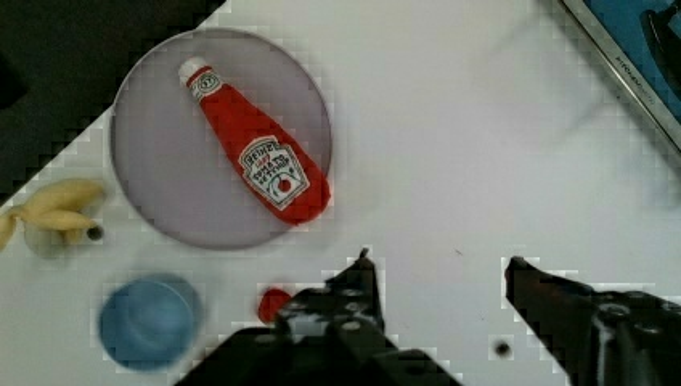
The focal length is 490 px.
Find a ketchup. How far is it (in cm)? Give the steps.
Position in the image: (254, 155)
Endpoints: (179, 72), (320, 213)
Size in the image = √((320 - 179)² + (213 - 72)²) = 199 px
True size ≈ 22.5 cm
Depth = focal length · true size / size in the image = 490 · 22.5 / 199 = 55.4 cm
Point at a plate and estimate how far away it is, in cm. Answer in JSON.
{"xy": [153, 185], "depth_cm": 57.4}
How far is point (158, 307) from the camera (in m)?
0.578
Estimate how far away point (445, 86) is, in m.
0.588
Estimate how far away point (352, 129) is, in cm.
58.5
